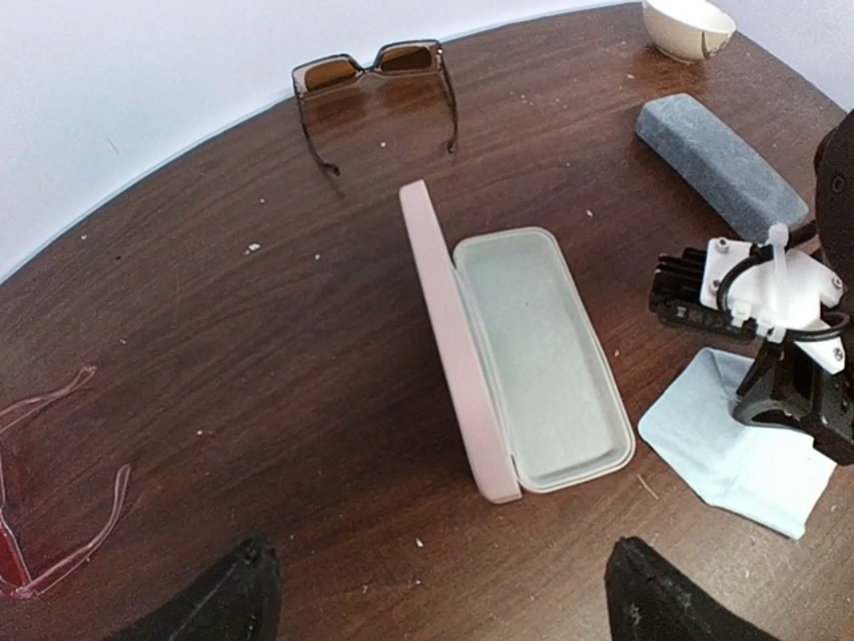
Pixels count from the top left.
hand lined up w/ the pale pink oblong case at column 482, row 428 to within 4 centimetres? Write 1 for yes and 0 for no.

1

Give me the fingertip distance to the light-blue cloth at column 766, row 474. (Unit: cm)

24.2 centimetres

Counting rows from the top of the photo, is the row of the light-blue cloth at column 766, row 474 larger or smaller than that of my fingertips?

smaller

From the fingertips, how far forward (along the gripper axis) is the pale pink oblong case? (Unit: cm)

7.5 centimetres

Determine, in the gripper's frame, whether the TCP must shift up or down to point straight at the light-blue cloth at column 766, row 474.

down

